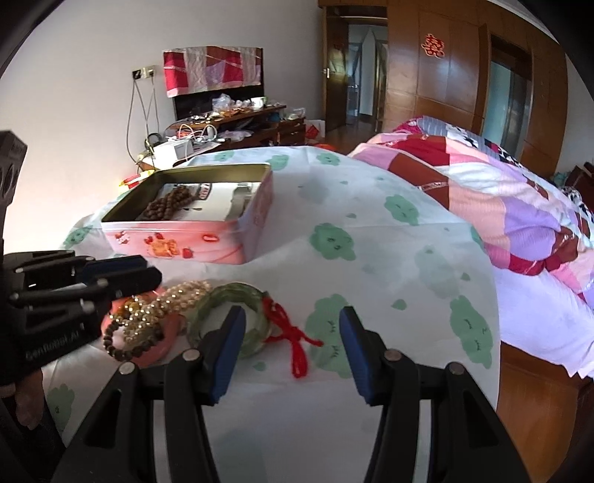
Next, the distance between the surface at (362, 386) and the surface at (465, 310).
About 15.5 cm.
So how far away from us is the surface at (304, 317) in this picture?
About 17.3 cm.
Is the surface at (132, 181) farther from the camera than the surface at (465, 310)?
Yes.
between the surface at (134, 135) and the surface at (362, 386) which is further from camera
The surface at (134, 135).
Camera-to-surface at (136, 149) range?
About 116.1 cm.
